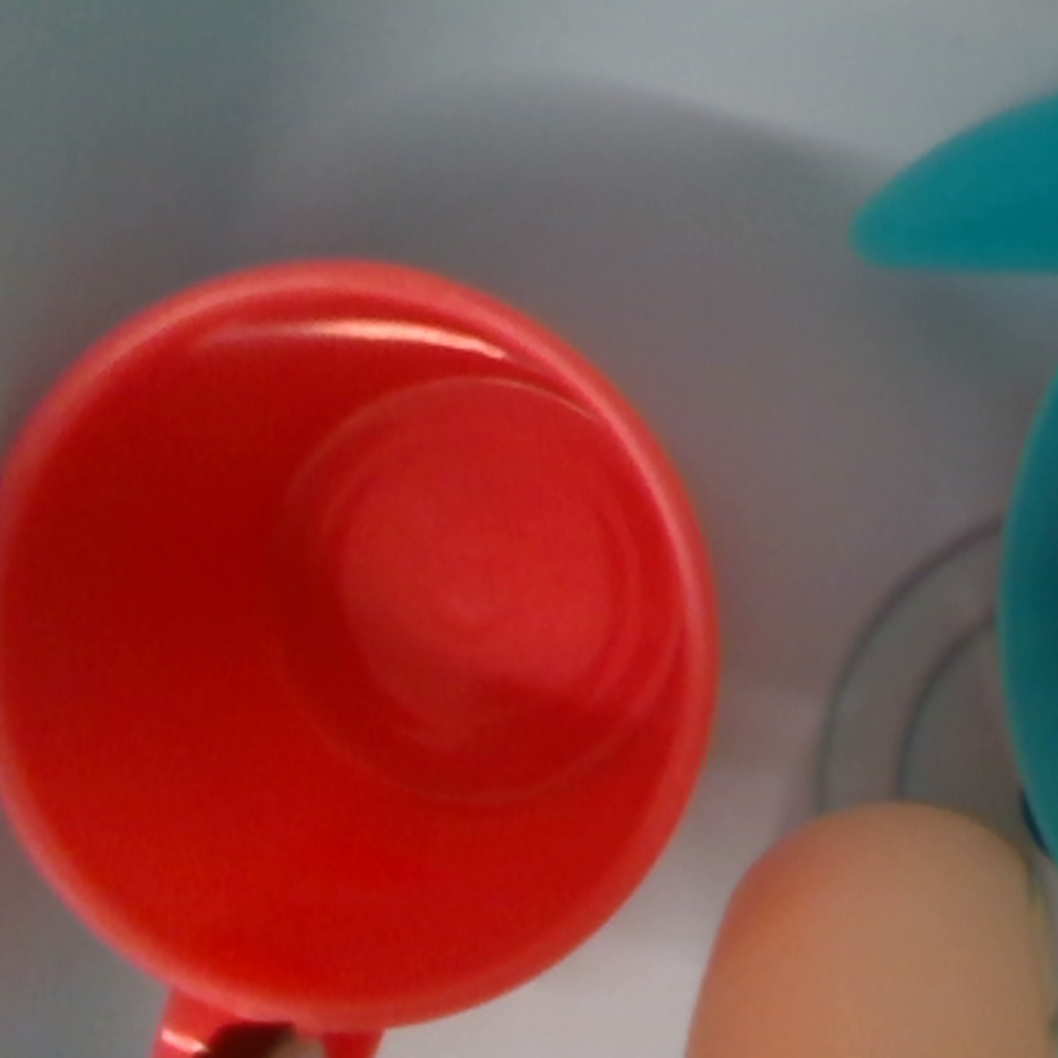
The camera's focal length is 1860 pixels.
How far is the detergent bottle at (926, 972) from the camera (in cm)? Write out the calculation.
Actual span ≈ 2.8 cm
Edge pixels: (707, 972), (1053, 972)
Span in the image = 1053 - 707 = 346 px
Distance from the camera = focal length * actual span / span in the image = 1860 * 2.8 / 346 = 15.1 cm
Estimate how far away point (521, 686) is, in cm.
18.2
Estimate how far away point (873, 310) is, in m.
0.18
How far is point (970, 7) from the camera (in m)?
0.18
